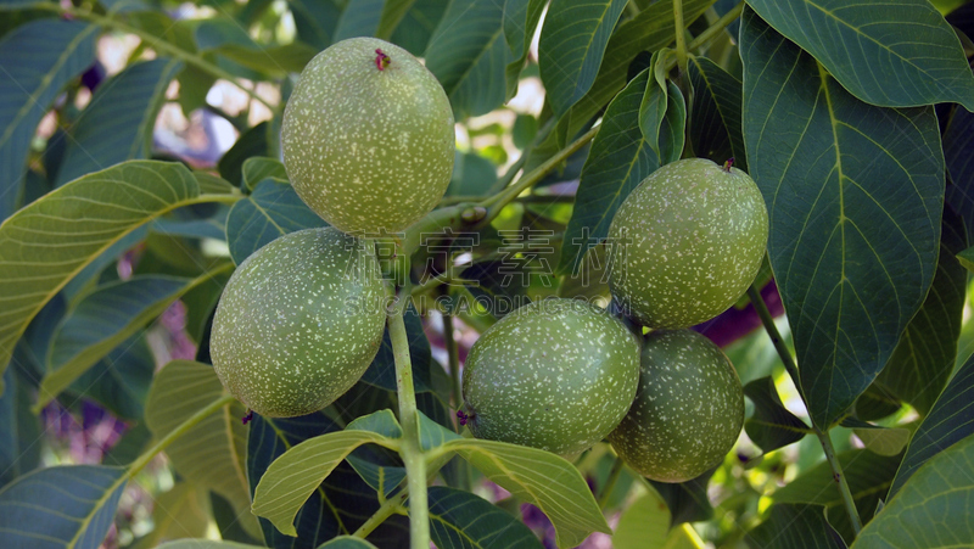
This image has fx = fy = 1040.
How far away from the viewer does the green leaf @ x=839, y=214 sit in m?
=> Roughly 0.276 m.
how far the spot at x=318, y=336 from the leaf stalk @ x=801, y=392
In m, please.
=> Roughly 0.129 m.
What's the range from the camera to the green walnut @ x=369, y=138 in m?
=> Roughly 0.254 m.
